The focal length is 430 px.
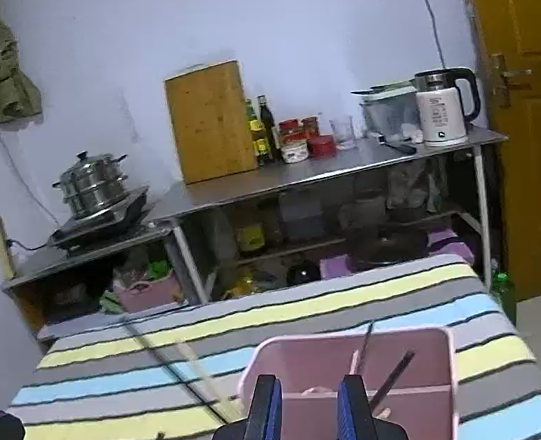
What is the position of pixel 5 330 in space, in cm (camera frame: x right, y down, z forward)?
(-99.7, 36.9, 134.0)

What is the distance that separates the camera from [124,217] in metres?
1.360

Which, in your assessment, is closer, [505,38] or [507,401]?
[507,401]

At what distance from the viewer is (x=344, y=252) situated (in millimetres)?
1606

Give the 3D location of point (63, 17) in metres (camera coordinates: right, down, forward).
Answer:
(-0.894, -0.895, 1.543)

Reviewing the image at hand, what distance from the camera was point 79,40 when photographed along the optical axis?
5.186 feet

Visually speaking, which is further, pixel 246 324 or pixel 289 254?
pixel 289 254

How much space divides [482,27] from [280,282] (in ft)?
4.150

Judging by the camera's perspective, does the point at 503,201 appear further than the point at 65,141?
No

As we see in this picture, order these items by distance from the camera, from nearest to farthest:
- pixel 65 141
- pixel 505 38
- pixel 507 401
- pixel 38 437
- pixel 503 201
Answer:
pixel 507 401 → pixel 38 437 → pixel 505 38 → pixel 503 201 → pixel 65 141

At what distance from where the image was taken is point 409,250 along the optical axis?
1.375 metres

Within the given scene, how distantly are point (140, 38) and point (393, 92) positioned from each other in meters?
1.010

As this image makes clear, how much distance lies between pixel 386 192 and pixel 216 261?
71.6 cm

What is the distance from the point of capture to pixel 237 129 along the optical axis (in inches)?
63.88

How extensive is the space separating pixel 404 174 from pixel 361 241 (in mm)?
307

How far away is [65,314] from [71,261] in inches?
12.16

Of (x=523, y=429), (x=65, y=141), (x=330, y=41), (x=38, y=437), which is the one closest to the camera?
(x=523, y=429)

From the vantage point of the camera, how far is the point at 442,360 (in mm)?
274

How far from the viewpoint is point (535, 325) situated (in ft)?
4.472

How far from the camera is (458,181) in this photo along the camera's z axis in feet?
5.163

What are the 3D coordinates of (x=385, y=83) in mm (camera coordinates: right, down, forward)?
(447, -558, 1619)

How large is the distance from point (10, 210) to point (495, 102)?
73.00 inches

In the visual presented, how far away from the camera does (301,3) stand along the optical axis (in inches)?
60.45
